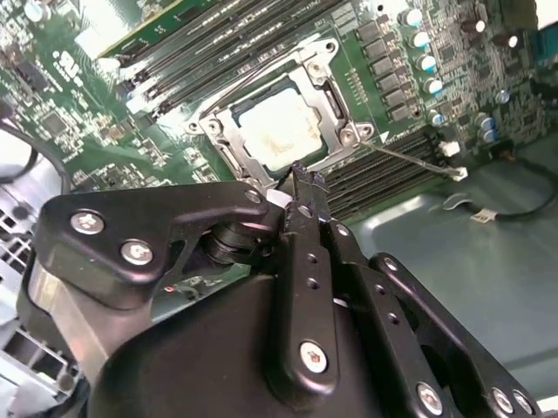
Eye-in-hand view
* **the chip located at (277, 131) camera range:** 210 mm
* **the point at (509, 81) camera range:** 206 mm
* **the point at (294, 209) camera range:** 121 mm
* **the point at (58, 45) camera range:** 190 mm
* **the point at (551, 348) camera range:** 140 mm
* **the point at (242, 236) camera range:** 109 mm
